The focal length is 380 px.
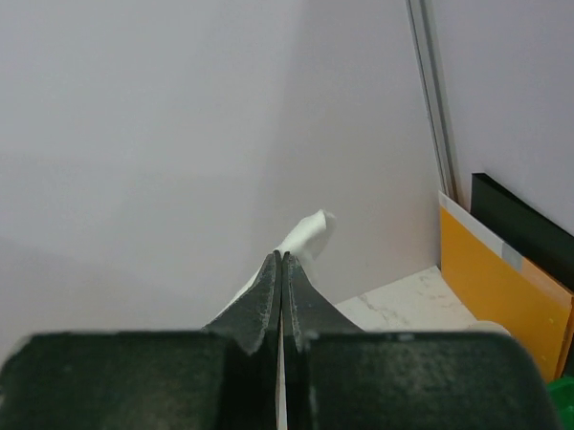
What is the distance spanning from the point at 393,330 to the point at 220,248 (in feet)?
1.347

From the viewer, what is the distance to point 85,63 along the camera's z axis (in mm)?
589

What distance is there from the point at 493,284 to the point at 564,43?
16.05 inches

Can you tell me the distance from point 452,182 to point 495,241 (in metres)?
0.192

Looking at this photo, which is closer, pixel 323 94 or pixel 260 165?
pixel 323 94

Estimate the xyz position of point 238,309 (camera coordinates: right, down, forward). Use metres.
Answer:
(-0.012, 0.023, 0.091)

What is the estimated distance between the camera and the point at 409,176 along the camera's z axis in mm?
769

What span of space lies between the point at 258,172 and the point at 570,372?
0.620 metres

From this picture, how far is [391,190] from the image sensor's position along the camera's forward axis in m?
0.781

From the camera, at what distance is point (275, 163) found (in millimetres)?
715

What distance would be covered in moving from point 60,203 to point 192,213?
24.3 cm

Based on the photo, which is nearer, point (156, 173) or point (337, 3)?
point (337, 3)

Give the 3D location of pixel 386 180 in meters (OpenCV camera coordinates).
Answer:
(0.205, -0.072, 0.767)

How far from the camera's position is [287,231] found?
797mm

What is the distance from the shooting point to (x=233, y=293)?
86.5 cm

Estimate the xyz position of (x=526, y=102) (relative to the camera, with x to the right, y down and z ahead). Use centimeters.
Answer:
(30.8, -14.4, 47.4)

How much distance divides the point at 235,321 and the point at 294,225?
710 millimetres

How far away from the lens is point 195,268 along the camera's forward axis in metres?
0.813

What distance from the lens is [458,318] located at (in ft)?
2.517

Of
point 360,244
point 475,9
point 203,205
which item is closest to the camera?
point 475,9

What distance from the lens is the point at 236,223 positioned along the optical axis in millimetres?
769

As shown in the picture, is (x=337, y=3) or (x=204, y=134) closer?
(x=337, y=3)

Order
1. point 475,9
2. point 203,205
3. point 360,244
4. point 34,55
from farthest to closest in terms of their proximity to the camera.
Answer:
point 360,244 → point 203,205 → point 34,55 → point 475,9
